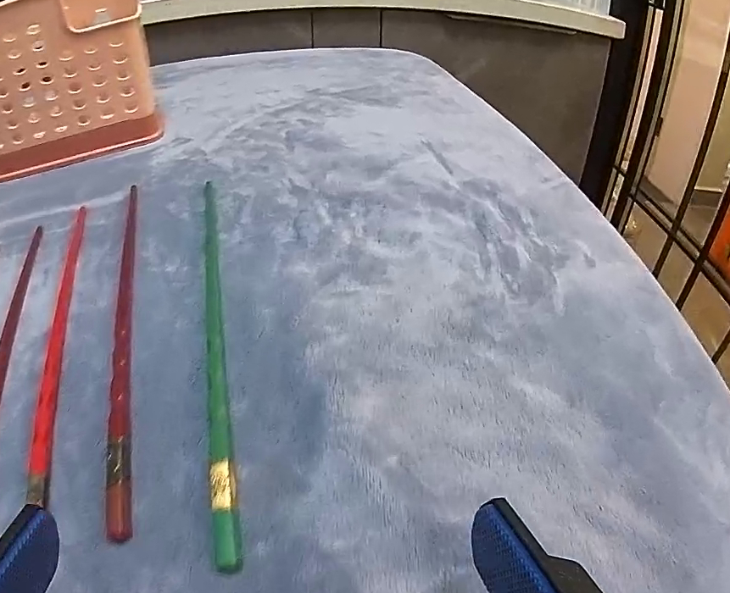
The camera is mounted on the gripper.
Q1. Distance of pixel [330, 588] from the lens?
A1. Approximately 5.6 inches.

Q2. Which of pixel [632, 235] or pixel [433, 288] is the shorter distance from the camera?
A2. Pixel [433, 288].

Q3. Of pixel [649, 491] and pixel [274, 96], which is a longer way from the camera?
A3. Pixel [274, 96].

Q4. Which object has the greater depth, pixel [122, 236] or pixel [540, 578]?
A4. Pixel [122, 236].

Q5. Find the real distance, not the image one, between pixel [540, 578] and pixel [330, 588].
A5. Approximately 3.3 inches.

